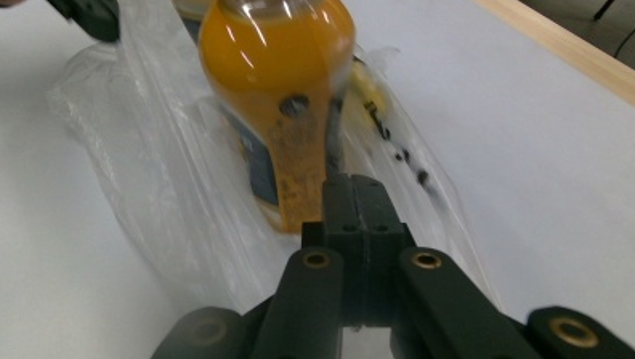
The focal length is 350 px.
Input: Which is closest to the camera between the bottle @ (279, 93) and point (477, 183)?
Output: the bottle @ (279, 93)
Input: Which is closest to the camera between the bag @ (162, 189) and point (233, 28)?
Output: point (233, 28)
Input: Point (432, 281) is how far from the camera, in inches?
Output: about 2.5 in
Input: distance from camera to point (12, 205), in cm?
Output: about 24.1 cm
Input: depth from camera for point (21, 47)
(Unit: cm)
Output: about 33.9 cm
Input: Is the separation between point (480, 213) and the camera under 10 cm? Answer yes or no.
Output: no
